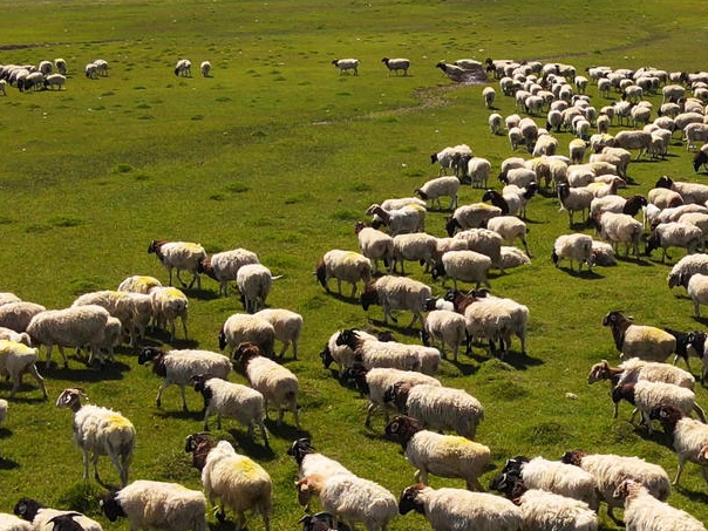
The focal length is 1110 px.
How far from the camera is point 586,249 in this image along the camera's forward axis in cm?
2948

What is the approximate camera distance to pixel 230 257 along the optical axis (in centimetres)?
2772

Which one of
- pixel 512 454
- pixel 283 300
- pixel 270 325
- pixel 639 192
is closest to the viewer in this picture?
pixel 512 454

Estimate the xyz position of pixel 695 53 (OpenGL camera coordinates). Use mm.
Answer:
(22982, 14372, -72643)

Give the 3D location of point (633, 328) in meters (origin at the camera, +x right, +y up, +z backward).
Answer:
(5.74, -1.29, -22.22)

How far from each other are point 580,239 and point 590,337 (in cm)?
559

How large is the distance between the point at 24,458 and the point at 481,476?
25.7 feet

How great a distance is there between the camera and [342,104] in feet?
187

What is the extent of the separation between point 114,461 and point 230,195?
836 inches

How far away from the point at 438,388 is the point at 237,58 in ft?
197

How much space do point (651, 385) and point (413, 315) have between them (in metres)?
8.63

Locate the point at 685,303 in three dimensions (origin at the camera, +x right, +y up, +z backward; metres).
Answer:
(8.11, -0.91, -26.33)

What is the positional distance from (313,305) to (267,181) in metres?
14.2

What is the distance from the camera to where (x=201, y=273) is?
30569 mm

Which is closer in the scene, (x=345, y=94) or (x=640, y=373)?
(x=640, y=373)

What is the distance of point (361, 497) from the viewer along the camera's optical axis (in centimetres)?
1595

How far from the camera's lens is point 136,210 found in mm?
37546

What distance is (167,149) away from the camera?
48.0 meters

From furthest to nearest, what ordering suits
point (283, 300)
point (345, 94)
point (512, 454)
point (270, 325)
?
point (345, 94) → point (283, 300) → point (270, 325) → point (512, 454)

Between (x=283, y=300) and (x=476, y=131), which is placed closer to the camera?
(x=283, y=300)

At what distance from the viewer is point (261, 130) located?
51.1m

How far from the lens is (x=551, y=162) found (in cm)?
3933

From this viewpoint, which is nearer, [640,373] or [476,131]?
[640,373]
